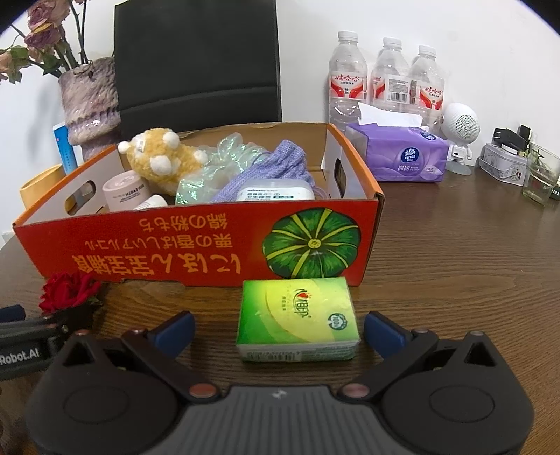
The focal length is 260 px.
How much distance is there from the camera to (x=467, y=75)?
1.054 ft

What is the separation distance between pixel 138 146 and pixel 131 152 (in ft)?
0.04

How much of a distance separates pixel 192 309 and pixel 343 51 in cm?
42.2

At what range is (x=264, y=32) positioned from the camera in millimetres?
245

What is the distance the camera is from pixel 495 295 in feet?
0.53

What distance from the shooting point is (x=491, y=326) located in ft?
0.46

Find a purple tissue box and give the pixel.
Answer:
(399,156)

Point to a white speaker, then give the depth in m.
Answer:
(459, 130), 0.343 m

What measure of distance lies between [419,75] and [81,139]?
595mm

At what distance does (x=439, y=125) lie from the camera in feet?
1.20

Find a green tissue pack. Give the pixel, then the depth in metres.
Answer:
[298, 319], 0.140 metres

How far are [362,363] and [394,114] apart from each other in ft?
1.17

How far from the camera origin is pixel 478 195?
1.028 ft

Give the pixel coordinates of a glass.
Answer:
[541,179]

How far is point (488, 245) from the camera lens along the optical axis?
0.21 metres

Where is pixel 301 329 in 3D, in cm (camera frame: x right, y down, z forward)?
(1.1, 4.1, 13.4)

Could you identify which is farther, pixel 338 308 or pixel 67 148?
pixel 67 148

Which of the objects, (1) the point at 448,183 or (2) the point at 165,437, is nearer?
(2) the point at 165,437

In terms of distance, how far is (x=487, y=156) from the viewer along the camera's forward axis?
396mm

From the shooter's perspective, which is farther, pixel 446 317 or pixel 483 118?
pixel 483 118

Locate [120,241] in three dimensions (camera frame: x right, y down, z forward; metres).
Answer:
(-0.111, -0.008, 0.158)
